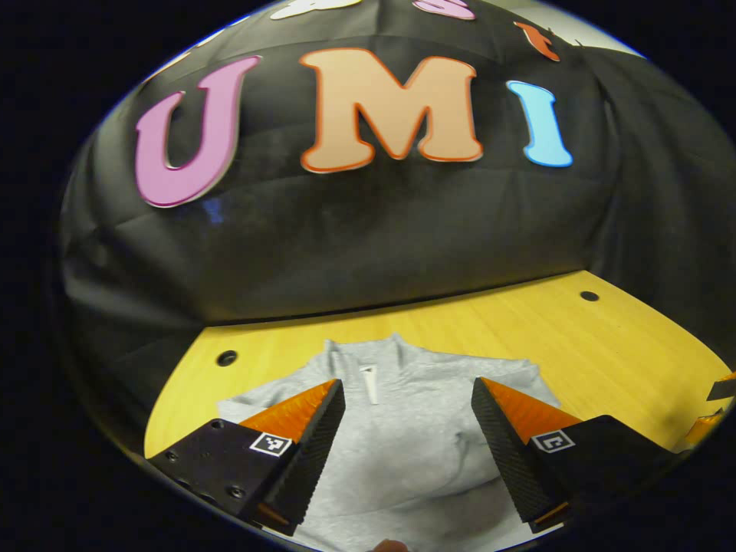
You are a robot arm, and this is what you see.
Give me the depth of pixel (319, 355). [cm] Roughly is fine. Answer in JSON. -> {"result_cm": 37}
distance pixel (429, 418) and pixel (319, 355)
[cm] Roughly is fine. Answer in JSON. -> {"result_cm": 21}
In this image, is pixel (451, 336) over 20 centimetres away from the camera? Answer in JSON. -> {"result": true}
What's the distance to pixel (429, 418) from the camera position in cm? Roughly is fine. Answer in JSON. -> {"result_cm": 24}
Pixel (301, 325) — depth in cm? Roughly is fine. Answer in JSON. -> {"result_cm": 50}
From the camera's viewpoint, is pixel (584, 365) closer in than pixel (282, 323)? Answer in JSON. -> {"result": true}
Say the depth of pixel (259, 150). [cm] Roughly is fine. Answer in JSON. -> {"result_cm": 33}
